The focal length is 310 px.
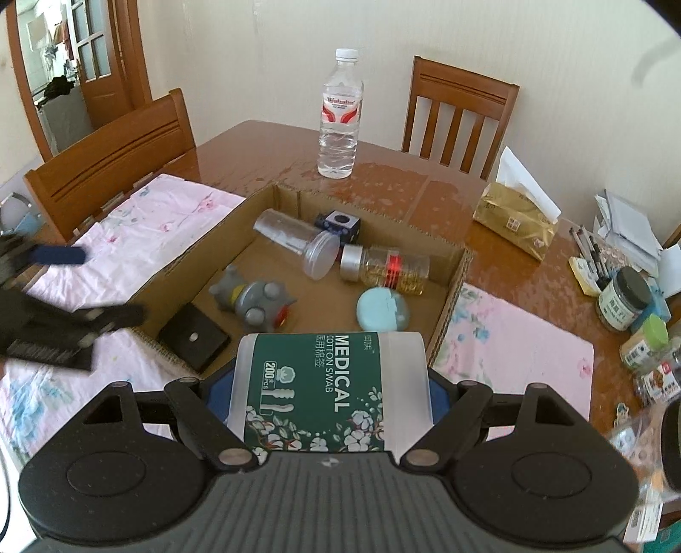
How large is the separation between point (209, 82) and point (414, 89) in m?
1.11

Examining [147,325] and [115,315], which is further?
[147,325]

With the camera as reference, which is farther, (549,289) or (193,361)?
(549,289)

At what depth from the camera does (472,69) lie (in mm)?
845

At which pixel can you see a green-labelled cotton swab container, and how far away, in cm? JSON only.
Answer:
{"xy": [315, 374], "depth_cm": 11.4}

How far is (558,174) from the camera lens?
939mm

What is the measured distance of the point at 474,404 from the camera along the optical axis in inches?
3.05

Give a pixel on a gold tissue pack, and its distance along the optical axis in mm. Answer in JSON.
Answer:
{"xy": [513, 221], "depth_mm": 410}

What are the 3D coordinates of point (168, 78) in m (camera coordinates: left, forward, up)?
(0.977, 1.411, 1.291)

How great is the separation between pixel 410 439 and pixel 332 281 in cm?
26.7

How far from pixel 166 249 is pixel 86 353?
29.8 cm

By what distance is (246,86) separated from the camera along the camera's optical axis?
1.30 meters

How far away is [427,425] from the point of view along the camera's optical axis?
102mm

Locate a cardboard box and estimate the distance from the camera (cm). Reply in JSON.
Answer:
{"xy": [452, 294], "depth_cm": 28.5}

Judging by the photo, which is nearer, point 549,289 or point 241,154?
point 549,289

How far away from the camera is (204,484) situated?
0.05m

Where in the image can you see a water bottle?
(341, 115)

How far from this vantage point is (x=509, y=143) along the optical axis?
0.97 m

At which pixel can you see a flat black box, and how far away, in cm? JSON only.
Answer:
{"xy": [194, 338], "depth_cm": 29.2}

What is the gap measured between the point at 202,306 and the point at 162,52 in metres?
1.92

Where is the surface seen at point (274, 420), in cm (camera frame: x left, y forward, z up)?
(1.9, 10.3, -4.5)

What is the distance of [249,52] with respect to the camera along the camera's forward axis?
45.14 inches
